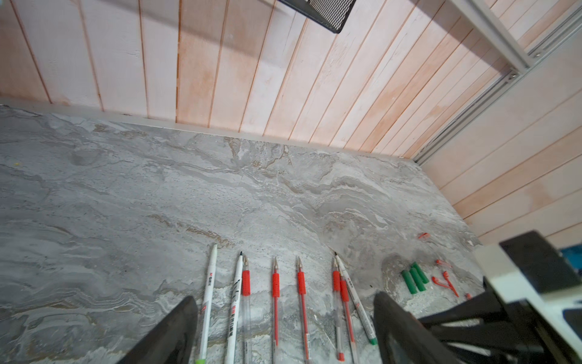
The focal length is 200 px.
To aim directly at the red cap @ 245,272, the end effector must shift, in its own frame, down.
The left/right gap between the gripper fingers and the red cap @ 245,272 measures 5.5 cm left.
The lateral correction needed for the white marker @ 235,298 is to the left.
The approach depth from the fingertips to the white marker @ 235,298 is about 10.7 cm.
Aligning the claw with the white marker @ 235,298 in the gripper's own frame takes 6.4 cm left and 14.6 cm down.
